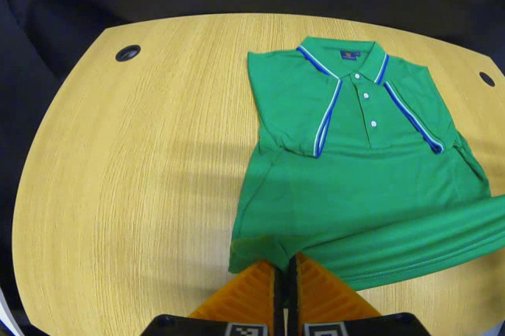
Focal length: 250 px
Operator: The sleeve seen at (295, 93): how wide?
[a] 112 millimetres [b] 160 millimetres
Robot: a
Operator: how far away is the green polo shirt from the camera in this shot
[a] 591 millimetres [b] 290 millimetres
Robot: b
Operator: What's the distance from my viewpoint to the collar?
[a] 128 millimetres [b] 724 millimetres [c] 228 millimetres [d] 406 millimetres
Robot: d
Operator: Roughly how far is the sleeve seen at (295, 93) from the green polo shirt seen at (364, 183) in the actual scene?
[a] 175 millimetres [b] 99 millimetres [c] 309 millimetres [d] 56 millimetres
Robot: a
